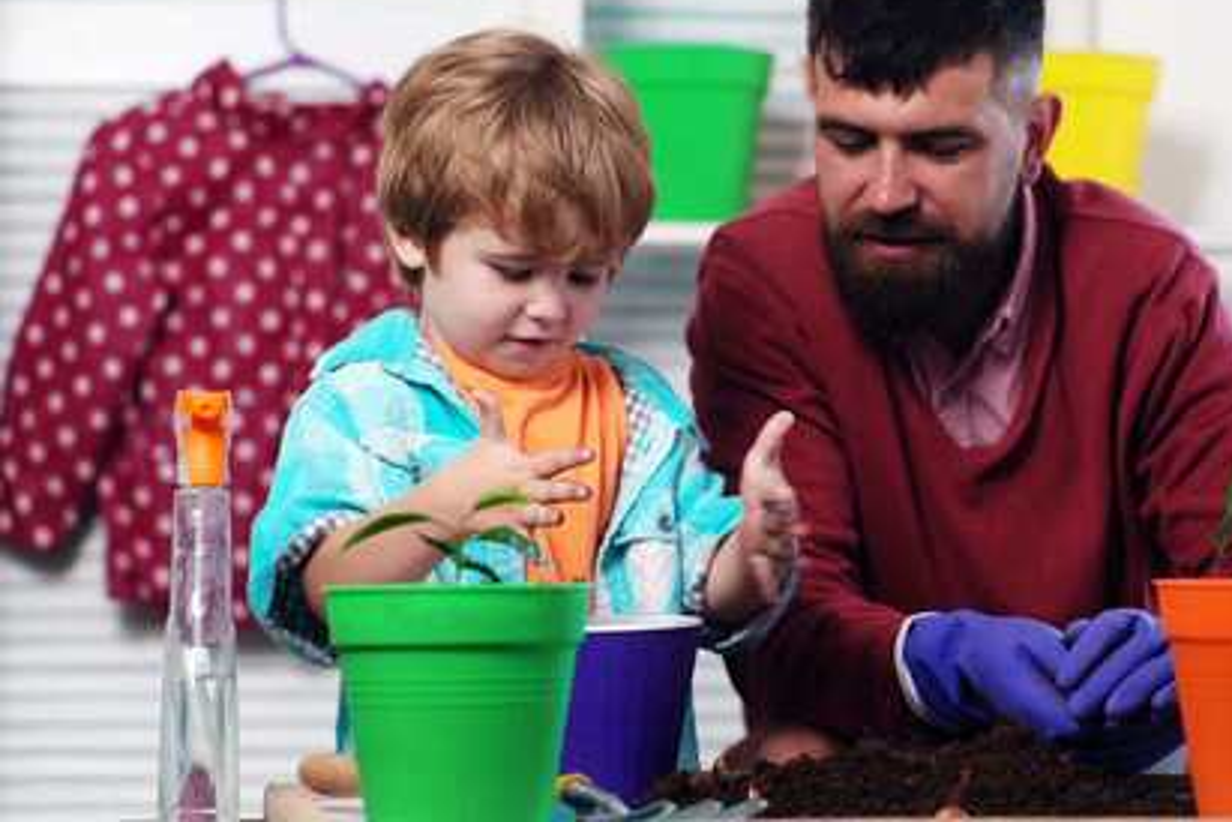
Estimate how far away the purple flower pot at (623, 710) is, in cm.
260.7
